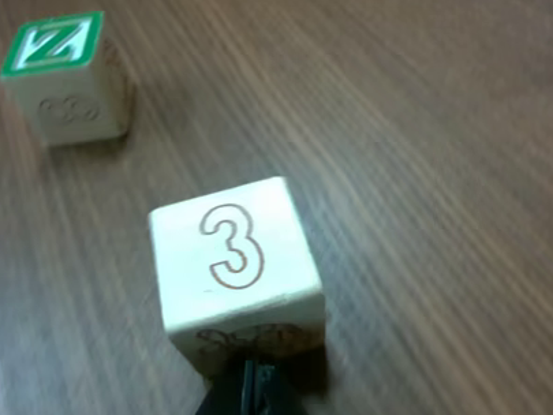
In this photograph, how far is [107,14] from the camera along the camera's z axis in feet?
0.671

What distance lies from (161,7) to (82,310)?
0.484ft

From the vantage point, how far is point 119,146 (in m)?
0.151

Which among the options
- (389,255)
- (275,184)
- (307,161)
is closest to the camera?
(275,184)

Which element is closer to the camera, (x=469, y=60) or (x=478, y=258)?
(x=478, y=258)

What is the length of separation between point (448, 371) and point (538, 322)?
0.081 ft

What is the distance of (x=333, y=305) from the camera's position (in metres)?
0.111

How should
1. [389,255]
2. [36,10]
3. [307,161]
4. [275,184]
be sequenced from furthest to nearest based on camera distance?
[36,10]
[307,161]
[389,255]
[275,184]

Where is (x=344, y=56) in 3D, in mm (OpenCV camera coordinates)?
(25, -56, 167)

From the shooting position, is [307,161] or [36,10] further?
[36,10]

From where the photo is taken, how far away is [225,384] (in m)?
0.075

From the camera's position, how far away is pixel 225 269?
0.086 m

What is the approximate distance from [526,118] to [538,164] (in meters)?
0.019

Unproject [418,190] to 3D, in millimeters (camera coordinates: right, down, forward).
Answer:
(40, -5, 129)

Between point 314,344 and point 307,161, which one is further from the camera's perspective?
point 307,161

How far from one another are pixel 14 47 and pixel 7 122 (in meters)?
0.038

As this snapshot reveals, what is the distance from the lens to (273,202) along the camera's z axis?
9.3cm

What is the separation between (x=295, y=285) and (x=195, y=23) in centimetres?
14.8

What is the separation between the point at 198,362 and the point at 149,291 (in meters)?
0.032

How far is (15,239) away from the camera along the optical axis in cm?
13.3

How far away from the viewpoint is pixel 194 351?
88 mm

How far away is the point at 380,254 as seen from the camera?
0.118 metres

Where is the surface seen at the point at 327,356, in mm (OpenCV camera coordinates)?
(12, 35, 104)
